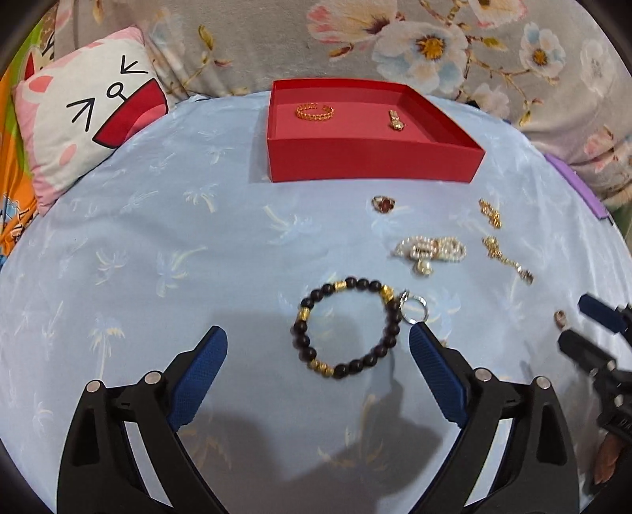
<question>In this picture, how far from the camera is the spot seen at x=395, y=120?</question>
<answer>Approx. 0.315 m</answer>
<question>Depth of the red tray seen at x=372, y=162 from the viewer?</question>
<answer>Approx. 0.217 m</answer>
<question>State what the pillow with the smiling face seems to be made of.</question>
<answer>The pillow seems to be made of soft fabric.</answer>
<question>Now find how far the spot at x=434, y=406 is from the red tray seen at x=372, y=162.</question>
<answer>Approx. 0.208 m</answer>
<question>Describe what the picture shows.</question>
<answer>Black gripper fingers with blue pads reach over a light blue patterned cloth scattered with jewelry, with a red tray, a smiling-face pillow and floral fabric behind.</answer>
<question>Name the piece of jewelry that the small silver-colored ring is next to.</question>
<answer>The small silver-colored ring is next to the bracelet of dark and gold beads.</answer>
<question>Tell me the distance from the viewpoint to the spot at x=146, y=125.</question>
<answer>Approx. 0.337 m</answer>
